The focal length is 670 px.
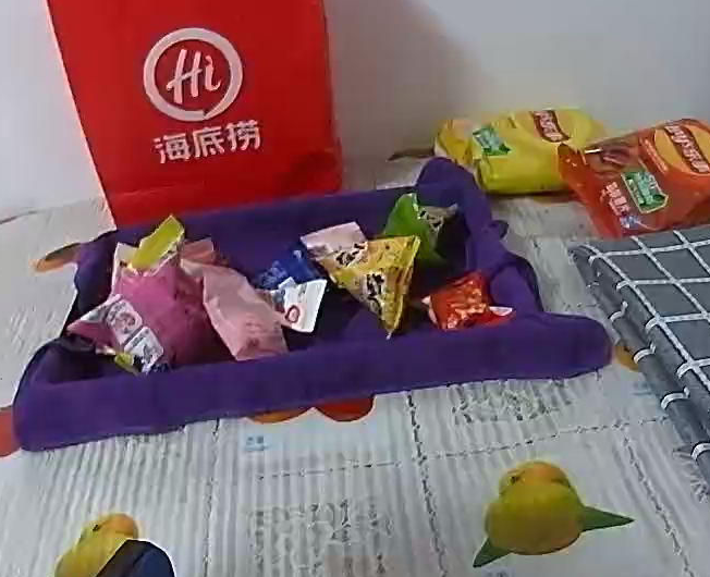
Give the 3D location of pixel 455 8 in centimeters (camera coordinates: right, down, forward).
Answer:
(9.3, -28.7, 63.5)

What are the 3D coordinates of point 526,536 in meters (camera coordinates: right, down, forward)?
(0.086, 0.127, 0.318)

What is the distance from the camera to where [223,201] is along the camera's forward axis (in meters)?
0.620

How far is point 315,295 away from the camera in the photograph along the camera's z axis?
458 millimetres

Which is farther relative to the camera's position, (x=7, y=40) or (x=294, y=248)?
(x=7, y=40)

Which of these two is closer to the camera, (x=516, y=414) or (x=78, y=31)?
(x=516, y=414)

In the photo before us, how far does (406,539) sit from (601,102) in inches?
22.23

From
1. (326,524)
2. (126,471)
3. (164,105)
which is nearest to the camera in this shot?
(326,524)

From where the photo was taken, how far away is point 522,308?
0.422 m

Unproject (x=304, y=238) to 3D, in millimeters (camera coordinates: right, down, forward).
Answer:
(-41, -40, 534)

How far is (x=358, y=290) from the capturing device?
1.539ft

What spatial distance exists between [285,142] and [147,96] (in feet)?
0.429

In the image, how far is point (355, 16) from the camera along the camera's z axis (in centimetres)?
63.7

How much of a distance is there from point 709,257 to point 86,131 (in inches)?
21.15

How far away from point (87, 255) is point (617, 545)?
1.538 feet

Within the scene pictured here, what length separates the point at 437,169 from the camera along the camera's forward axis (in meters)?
0.585

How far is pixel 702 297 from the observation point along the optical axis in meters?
0.419

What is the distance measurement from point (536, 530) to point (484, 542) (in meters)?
0.028

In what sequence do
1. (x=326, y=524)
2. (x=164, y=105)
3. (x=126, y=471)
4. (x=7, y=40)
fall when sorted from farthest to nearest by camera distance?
(x=7, y=40), (x=164, y=105), (x=126, y=471), (x=326, y=524)

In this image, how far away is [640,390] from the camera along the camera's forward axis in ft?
1.288

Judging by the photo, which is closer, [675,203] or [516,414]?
[516,414]

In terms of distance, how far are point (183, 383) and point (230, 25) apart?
294 mm

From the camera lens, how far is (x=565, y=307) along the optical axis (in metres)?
0.471
